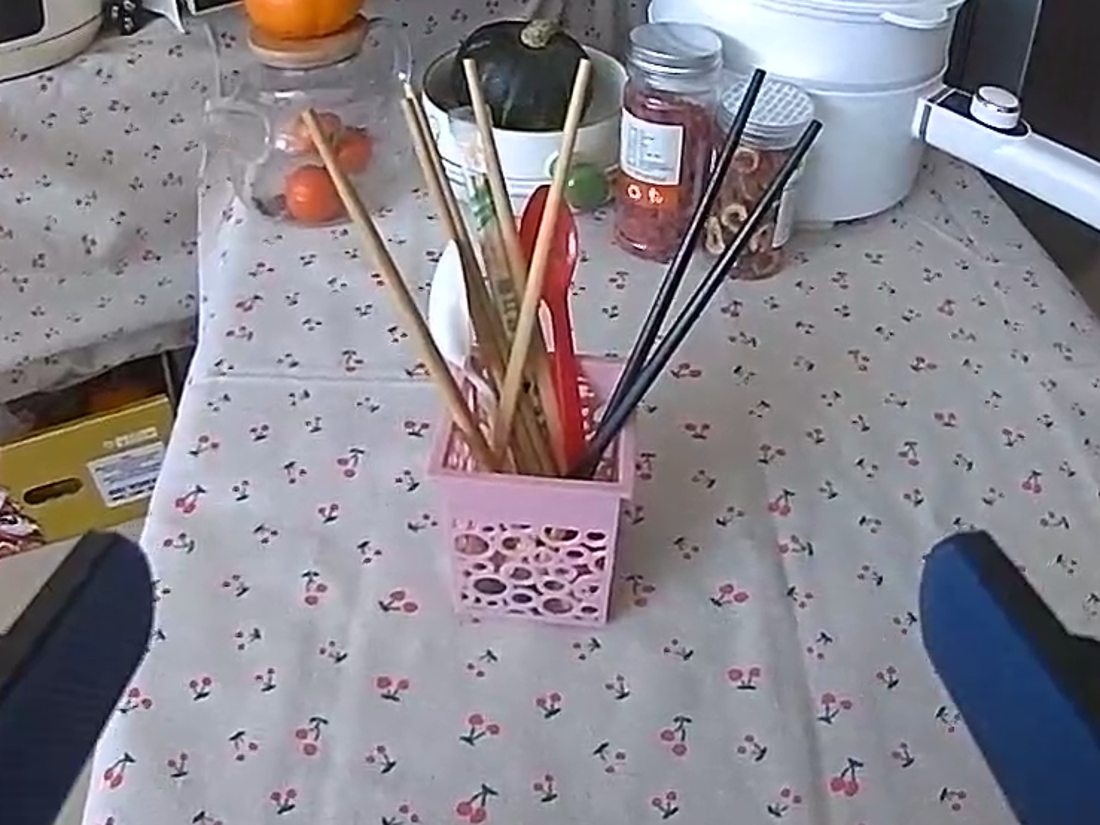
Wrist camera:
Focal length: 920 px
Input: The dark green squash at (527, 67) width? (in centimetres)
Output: 6.9 cm.
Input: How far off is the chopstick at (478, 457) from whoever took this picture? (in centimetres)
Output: 36.1 cm.
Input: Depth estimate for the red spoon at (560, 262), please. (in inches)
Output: 14.9 in.
